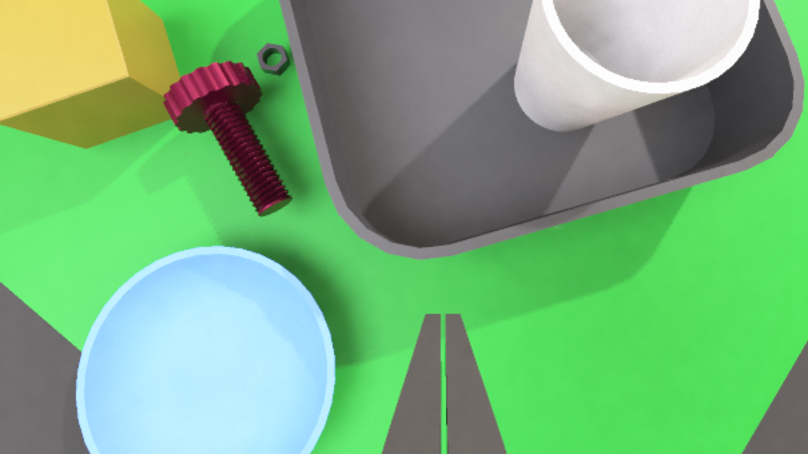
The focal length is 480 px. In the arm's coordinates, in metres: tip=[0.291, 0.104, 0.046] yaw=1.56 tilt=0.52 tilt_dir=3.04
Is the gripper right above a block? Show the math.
Block: at (82, 59)
Going straight down, the gripper lands at: (430, 287)
Gap right in the picture ≈ -0.130 m
Gap up in the picture ≈ 0.089 m
Picture right, in the arm's axes = (cos(yaw), sin(yaw)) = (cos(1.56), sin(1.56)) = (0.011, 1.000)
Picture up, in the arm's axes = (-sin(yaw), cos(yaw)) = (-1.000, 0.011)
Move = gap right * picture right + gap up * picture up = -0.130 * (0.011, 1.000) + 0.089 * (-1.000, 0.011) = (-0.090, -0.129) m
Target = tip + move = (0.291, 0.104) + (-0.090, -0.129) = (0.201, -0.025) m
Length of the move = sqrt((-0.090)^2 + (-0.129)^2) = 0.157 m
Lined up (within 0.02 m)? 0.157 >= 0.02, so no
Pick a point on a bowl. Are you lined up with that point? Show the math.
Bowl: at (206, 371)
Going straight down, the gripper lands at: (430, 287)
Gap right in the picture ≈ -0.097 m
Gap up in the picture ≈ -0.033 m
Picture right, in the arm's axes = (cos(yaw), sin(yaw)) = (cos(1.56), sin(1.56)) = (0.011, 1.000)
Picture up, in the arm's axes = (-sin(yaw), cos(yaw)) = (-1.000, 0.011)
Move = gap right * picture right + gap up * picture up = -0.097 * (0.011, 1.000) + (-0.033) * (-1.000, 0.011) = (0.032, -0.097) m
Target = tip + move = (0.291, 0.104) + (0.032, -0.097) = (0.323, 0.007) m
Length of the move = sqrt(0.032^2 + (-0.097)^2) = 0.102 m
Lined up (within 0.02 m)? 0.102 >= 0.02, so no
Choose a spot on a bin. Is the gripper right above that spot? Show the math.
Bin: at (448, 34)
Going straight down, the gripper lands at: (430, 287)
Gap right in the picture ≈ 0.009 m
Gap up in the picture ≈ 0.120 m
Picture right, in the arm's axes = (cos(yaw), sin(yaw)) = (cos(1.56), sin(1.56)) = (0.011, 1.000)
Picture up, in the arm's axes = (-sin(yaw), cos(yaw)) = (-1.000, 0.011)
Move = gap right * picture right + gap up * picture up = 0.009 * (0.011, 1.000) + 0.120 * (-1.000, 0.011) = (-0.120, 0.010) m
Target = tip + move = (0.291, 0.104) + (-0.120, 0.010) = (0.171, 0.114) m
Length of the move = sqrt((-0.120)^2 + 0.010^2) = 0.120 m
Lined up (within 0.02 m)? 0.120 >= 0.02, so no
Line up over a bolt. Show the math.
Bolt: at (230, 126)
Going straight down, the gripper lands at: (430, 287)
Gap right in the picture ≈ -0.084 m
Gap up in the picture ≈ 0.068 m
Picture right, in the arm's axes = (cos(yaw), sin(yaw)) = (cos(1.56), sin(1.56)) = (0.011, 1.000)
Picture up, in the arm's axes = (-sin(yaw), cos(yaw)) = (-1.000, 0.011)
Move = gap right * picture right + gap up * picture up = -0.084 * (0.011, 1.000) + 0.068 * (-1.000, 0.011) = (-0.069, -0.083) m
Target = tip + move = (0.291, 0.104) + (-0.069, -0.083) = (0.222, 0.021) m
Length of the move = sqrt((-0.069)^2 + (-0.083)^2) = 0.108 m
Already lined up (within 0.02 m)? 0.108 >= 0.02, so no
